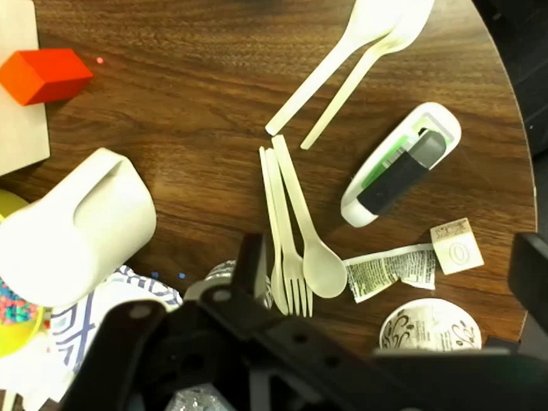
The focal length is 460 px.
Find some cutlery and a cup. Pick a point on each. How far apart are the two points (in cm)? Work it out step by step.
Cutlery: at (393, 43), depth ≈ 33.5 cm
Cup: at (430, 326), depth ≈ 37.4 cm
Difference across the image ≈ 22.2 cm
Depth difference = 37.4 - 33.5 = 3.9 cm
Straight-line distance = sqrt(difference across the image^2 + depth difference^2) = sqrt(22.2^2 + 3.9^2) = 22.5 cm
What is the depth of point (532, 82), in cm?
135.6
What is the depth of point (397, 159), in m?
0.313
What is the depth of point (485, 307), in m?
0.399
